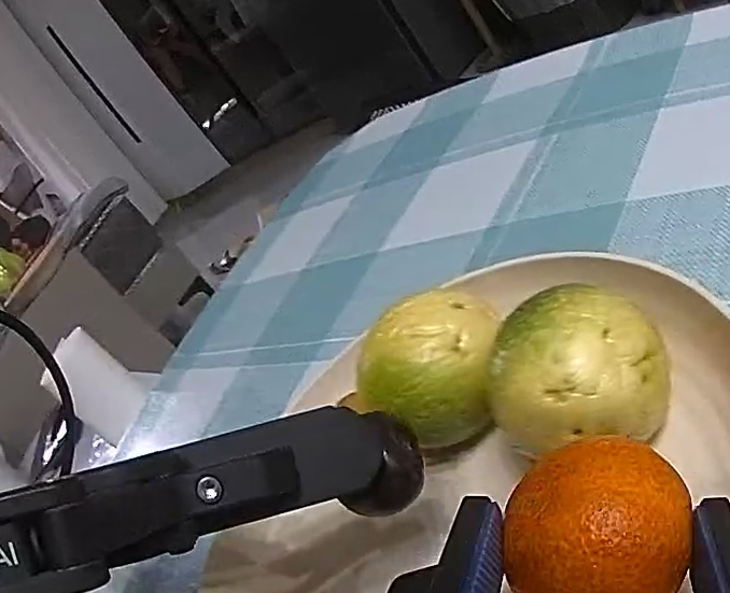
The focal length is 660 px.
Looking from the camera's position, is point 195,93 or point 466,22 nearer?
point 466,22

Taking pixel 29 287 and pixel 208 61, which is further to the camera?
pixel 208 61

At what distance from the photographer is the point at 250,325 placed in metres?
0.42

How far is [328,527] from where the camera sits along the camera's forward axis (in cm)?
22.7

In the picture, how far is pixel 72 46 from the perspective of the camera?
2.86 meters

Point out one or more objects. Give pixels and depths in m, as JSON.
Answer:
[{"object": "orange", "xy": [599, 540], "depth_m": 0.101}]

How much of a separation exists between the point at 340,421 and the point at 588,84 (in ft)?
0.96

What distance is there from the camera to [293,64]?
2.20 meters

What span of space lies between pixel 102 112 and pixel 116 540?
3.46 metres

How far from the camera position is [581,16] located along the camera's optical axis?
1553mm

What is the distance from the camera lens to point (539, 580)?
0.353ft

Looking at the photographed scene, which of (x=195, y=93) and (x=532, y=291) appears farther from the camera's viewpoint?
(x=195, y=93)

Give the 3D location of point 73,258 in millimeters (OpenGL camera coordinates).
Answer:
(-589, 83, -1225)

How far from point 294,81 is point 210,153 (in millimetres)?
721

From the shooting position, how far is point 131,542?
115mm

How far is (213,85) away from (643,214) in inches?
105.91

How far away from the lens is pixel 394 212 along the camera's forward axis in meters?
0.40

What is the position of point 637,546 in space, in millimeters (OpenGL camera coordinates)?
(44, -42, -99)
